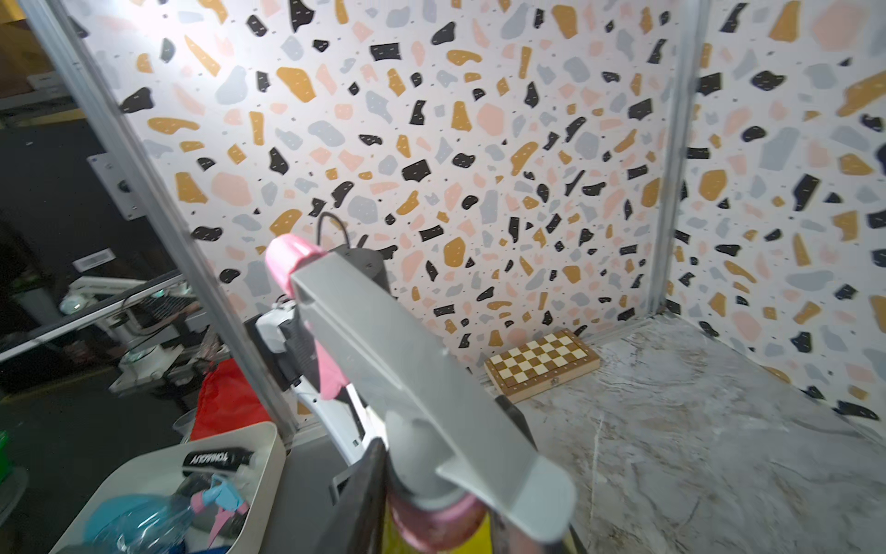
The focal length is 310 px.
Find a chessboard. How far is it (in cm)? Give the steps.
Pixel: (555, 358)
Edges: (493, 383), (586, 346)
Apparent size = √((586 - 493)² + (383 - 346)²) = 100 px
Actual size ≈ 24.3 cm
Distance = focal length · actual size / apparent size = 310 · 24.3 / 100 = 75.3 cm
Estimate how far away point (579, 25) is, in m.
0.58
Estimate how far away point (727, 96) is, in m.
0.59
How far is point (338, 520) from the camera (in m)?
0.06
